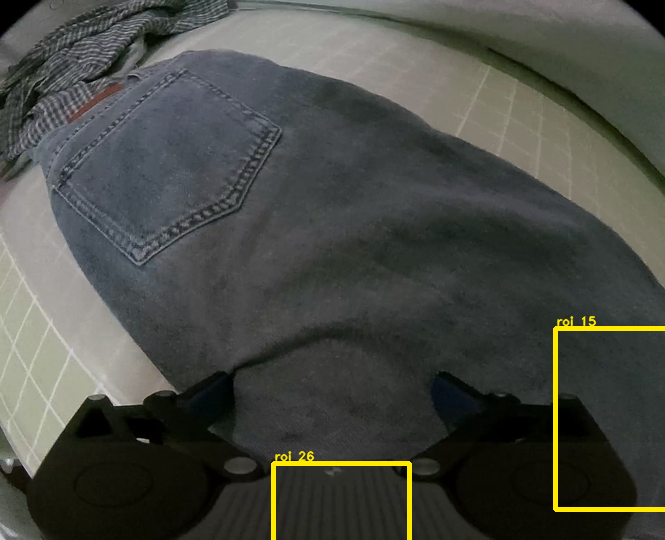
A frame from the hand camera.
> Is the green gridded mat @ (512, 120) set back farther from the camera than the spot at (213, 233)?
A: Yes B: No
A
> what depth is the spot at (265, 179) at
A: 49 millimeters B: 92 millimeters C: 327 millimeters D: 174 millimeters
D
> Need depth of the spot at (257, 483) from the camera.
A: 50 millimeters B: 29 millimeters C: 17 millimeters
A
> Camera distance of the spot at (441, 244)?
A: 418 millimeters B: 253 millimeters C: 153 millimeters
C
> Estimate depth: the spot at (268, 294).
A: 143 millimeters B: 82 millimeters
A
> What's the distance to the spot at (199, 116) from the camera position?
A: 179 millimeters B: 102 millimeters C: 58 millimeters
A
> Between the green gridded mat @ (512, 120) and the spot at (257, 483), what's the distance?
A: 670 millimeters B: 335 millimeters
B
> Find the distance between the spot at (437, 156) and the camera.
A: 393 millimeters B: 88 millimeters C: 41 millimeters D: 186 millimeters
D
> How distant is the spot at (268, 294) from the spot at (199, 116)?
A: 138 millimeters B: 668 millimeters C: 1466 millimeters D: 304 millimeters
A
